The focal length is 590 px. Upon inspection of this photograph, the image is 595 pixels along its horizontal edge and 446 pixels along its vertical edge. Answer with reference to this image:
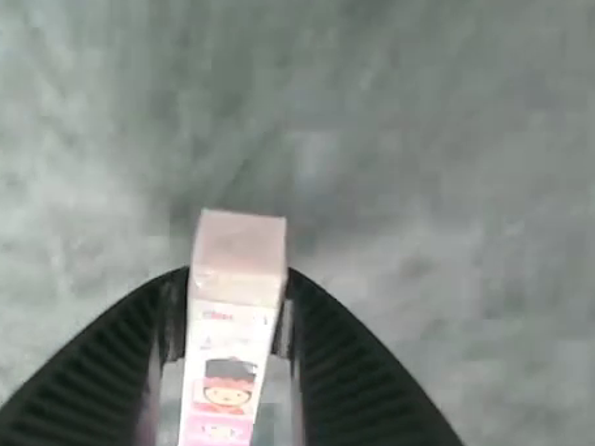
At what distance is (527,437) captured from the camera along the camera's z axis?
164 mm

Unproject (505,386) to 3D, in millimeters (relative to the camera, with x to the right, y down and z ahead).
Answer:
(52, 41, 154)

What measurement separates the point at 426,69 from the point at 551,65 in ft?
0.073

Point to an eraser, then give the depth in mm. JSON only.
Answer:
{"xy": [234, 331], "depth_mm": 114}

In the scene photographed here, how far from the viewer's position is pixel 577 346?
147mm

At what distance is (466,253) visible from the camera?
0.131 metres

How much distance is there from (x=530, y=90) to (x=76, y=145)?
87 millimetres

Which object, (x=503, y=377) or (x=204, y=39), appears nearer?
(x=204, y=39)

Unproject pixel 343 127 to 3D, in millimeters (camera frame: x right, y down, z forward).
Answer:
(9, -19, 114)

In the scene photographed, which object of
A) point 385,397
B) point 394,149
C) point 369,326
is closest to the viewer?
point 385,397

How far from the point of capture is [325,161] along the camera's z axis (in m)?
0.118

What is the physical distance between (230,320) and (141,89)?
47 millimetres

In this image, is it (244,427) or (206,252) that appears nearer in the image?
(206,252)

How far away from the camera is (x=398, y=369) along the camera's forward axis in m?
0.099

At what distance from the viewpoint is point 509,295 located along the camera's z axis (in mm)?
138

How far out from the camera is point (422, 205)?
12.4cm

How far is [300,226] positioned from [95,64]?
0.172ft

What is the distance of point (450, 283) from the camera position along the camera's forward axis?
0.135 meters
